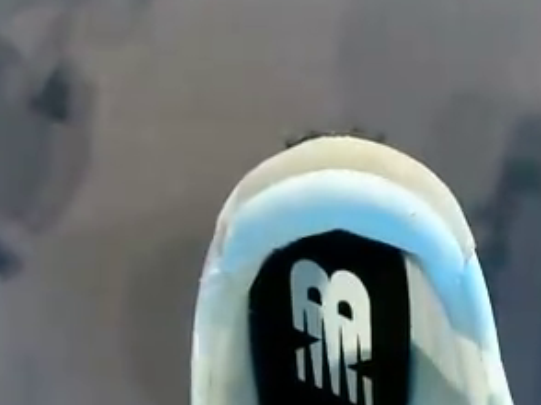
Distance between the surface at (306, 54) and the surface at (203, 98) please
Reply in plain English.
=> Measured in 3D, the distance from the surface at (306, 54) to the surface at (203, 98) is 0.057 metres.
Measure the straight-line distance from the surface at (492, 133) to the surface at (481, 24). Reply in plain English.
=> A straight line from the surface at (492, 133) to the surface at (481, 24) would be 0.074 metres long.
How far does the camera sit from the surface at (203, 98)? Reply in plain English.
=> From the lens, the surface at (203, 98) is about 0.202 metres away.
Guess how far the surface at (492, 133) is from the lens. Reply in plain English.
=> The camera sees the surface at (492, 133) at a depth of 0.180 metres.
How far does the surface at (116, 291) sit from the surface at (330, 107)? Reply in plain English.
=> distance from the surface at (330, 107) to the surface at (116, 291) is roughly 0.141 metres
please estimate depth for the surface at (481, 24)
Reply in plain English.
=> The z-distance from the camera to the surface at (481, 24) is 0.193 metres.
